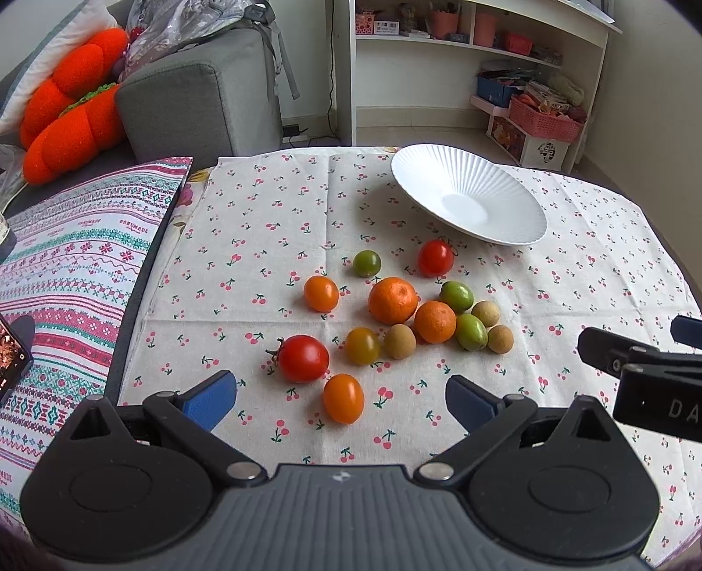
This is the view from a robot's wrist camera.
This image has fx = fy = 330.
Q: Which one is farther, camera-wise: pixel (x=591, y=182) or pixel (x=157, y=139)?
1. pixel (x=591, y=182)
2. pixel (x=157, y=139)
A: 1
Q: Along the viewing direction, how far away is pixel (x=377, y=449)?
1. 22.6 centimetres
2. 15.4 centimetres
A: 1
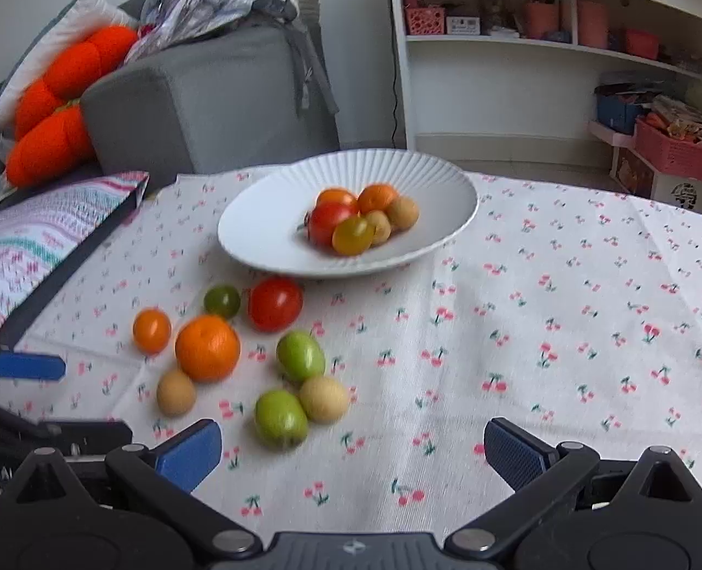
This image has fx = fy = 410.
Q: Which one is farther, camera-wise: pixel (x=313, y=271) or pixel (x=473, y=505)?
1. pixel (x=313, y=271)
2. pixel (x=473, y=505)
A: 1
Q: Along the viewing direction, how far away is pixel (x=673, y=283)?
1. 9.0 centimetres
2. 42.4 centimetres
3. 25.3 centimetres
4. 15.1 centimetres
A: 3
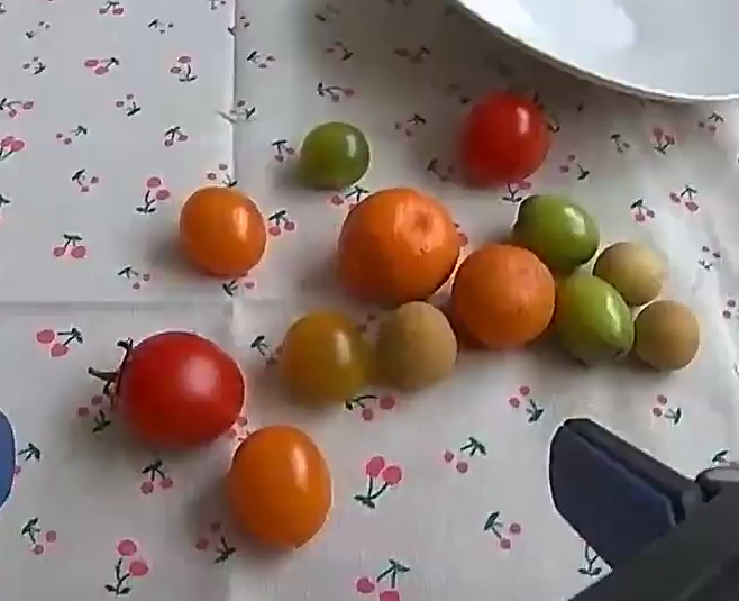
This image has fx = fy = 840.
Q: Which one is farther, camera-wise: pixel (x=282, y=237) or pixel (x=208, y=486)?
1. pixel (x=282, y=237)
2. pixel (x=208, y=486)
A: 1
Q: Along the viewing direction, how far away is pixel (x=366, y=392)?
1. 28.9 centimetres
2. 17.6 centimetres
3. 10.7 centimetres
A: 1
